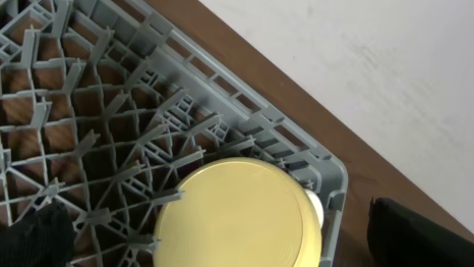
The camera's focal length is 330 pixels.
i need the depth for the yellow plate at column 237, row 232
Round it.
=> 34 centimeters
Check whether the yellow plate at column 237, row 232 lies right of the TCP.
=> Yes
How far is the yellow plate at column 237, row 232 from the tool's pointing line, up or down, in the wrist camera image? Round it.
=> Down 20 centimeters
